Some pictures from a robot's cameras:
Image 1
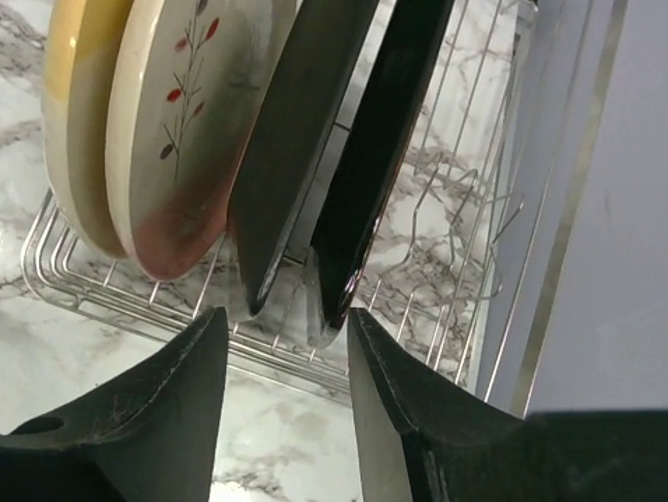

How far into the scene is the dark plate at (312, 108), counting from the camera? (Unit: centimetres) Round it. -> 19 cm
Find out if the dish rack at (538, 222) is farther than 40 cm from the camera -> Yes
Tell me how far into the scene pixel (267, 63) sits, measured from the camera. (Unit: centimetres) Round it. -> 35 cm
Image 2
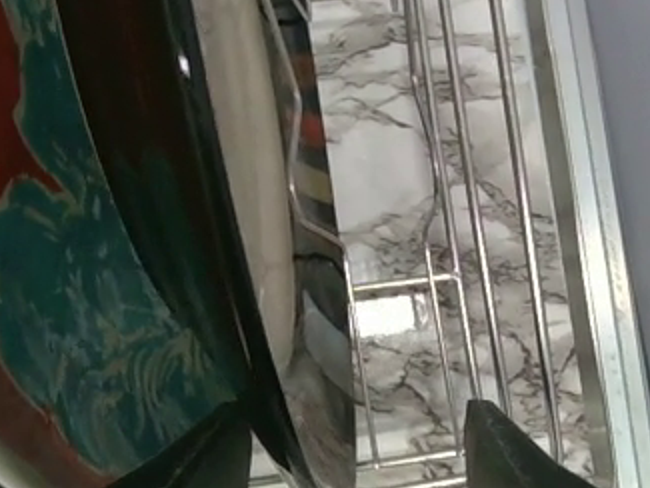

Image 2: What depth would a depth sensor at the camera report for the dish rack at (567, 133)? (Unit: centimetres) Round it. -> 32 cm
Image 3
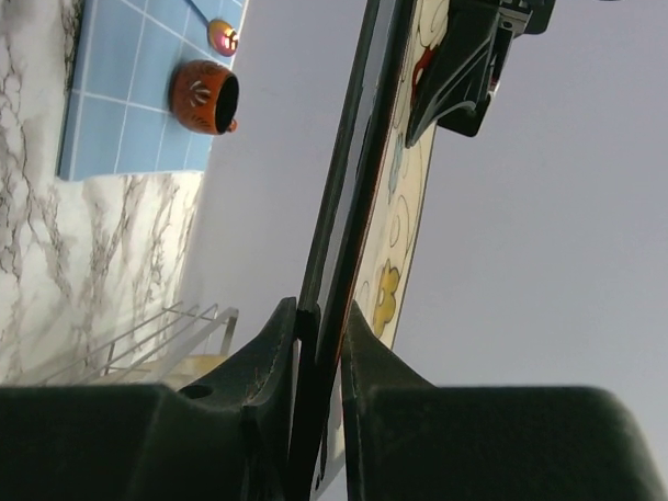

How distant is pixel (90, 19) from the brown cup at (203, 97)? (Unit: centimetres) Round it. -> 15 cm
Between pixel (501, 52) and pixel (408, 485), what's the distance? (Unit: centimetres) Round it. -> 31 cm
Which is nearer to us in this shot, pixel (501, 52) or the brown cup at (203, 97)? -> Pixel (501, 52)
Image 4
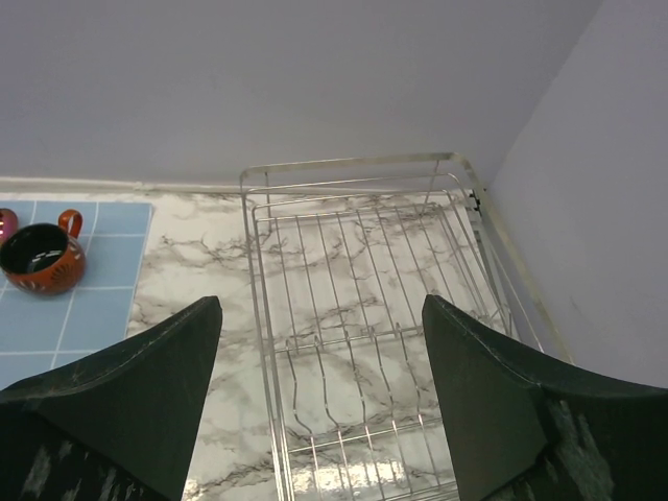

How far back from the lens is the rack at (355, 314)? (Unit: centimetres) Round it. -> 54 cm
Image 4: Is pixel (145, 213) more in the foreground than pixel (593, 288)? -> No
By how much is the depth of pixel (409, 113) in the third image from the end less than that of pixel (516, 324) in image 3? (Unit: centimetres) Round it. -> 35 cm
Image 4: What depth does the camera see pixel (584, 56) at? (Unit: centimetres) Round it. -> 46 cm
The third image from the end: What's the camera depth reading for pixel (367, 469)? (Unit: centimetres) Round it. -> 30 cm
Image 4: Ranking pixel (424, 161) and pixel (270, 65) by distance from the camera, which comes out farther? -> Pixel (424, 161)
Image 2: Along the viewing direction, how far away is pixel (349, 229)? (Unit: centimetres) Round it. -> 31 cm
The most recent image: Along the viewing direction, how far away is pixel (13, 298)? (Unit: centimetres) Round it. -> 50 cm
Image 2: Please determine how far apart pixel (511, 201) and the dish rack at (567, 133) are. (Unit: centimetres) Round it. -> 4 cm
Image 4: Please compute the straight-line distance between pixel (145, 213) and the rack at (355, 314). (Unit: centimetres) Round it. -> 33 cm
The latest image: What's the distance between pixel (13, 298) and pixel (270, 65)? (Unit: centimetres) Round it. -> 42 cm
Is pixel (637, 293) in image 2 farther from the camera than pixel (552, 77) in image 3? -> No
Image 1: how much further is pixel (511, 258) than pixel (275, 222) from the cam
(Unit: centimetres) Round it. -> 31 cm
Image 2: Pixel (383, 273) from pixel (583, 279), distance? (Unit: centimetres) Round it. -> 8 cm
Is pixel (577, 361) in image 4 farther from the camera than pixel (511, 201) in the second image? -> Yes
